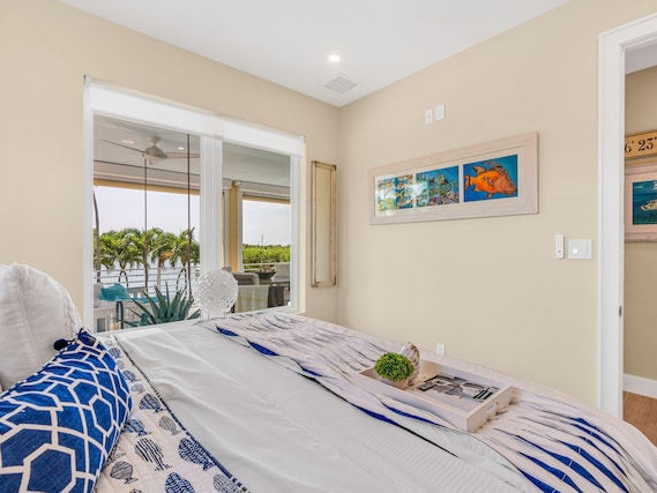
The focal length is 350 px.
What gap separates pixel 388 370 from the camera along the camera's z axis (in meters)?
1.00

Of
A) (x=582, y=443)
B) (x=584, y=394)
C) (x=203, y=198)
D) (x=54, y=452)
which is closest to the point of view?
(x=54, y=452)

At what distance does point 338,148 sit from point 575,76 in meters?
2.10

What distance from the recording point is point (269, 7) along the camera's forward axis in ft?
7.03

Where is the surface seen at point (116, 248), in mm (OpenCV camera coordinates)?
(-1483, 17, 2497)

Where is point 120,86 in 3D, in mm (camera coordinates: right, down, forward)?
(-1364, -1056, 2346)

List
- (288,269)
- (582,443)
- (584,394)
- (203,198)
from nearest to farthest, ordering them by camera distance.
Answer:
1. (582,443)
2. (584,394)
3. (203,198)
4. (288,269)

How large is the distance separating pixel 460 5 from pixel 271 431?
2.46m

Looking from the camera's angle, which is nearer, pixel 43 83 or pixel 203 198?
pixel 43 83

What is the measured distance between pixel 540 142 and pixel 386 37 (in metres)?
1.26

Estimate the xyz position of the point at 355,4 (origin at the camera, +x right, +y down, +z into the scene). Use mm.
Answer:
(163, -1457, 2091)

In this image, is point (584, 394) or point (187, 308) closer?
point (584, 394)

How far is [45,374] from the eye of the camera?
2.40 feet

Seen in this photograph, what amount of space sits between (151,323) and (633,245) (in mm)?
3782

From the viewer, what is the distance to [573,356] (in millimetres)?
2023

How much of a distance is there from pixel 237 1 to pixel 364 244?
2.10m

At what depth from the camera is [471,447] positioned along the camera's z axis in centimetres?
71

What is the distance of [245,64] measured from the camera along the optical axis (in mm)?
2795

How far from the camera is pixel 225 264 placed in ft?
9.77

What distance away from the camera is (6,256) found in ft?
6.53

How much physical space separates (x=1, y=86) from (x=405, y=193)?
2.67m

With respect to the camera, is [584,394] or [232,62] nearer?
[584,394]

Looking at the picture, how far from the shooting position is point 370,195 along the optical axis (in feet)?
10.7
